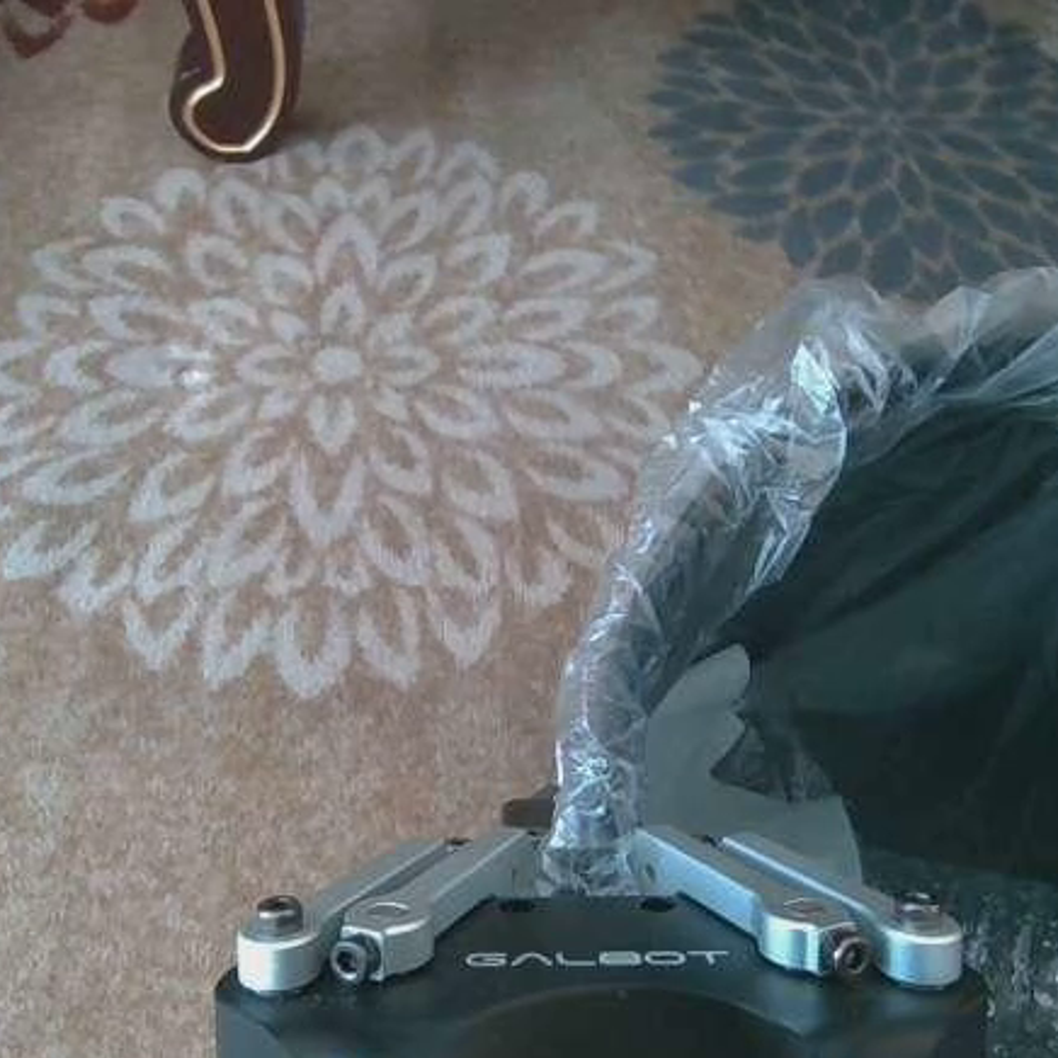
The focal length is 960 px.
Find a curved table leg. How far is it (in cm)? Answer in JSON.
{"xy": [239, 61], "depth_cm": 61.7}
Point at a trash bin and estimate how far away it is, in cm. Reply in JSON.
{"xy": [979, 522], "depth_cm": 20.9}
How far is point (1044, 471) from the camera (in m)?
0.203
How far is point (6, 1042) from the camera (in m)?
0.419
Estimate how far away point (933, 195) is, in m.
0.697
